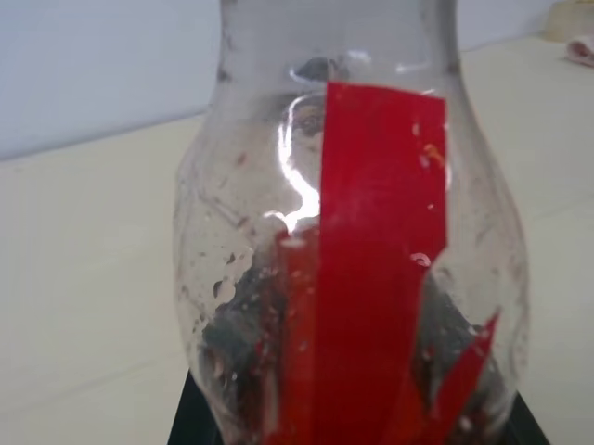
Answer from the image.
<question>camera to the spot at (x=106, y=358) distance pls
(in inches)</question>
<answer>roughly 8.0 in</answer>
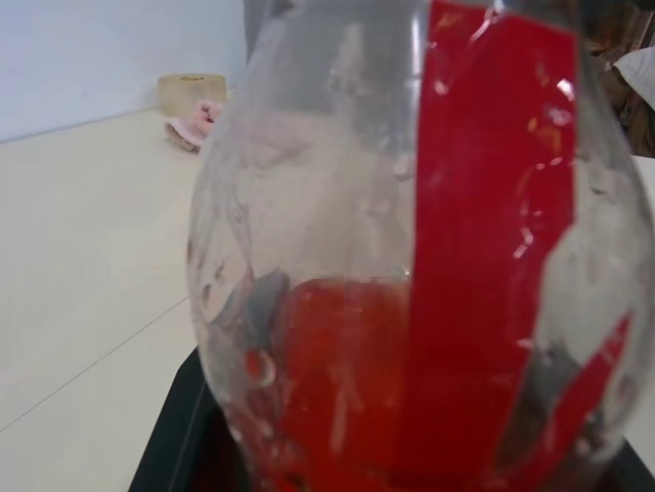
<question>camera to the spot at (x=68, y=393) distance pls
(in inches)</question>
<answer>roughly 7.7 in</answer>
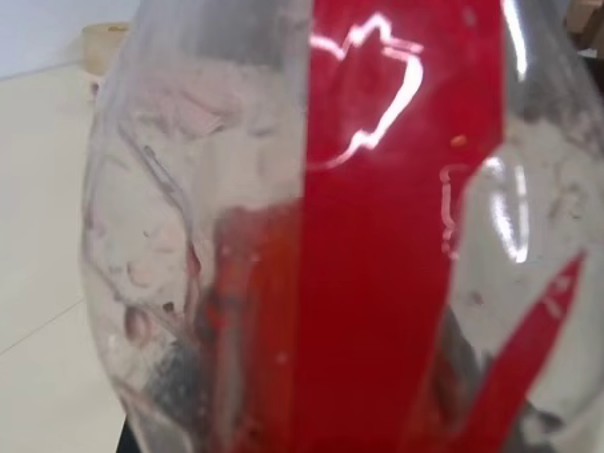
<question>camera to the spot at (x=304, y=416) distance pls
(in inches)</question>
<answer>roughly 2.2 in</answer>
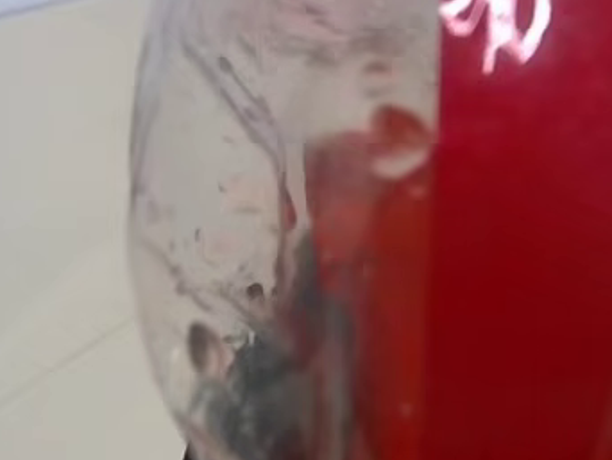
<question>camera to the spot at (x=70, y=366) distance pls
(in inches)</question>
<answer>roughly 11.2 in</answer>
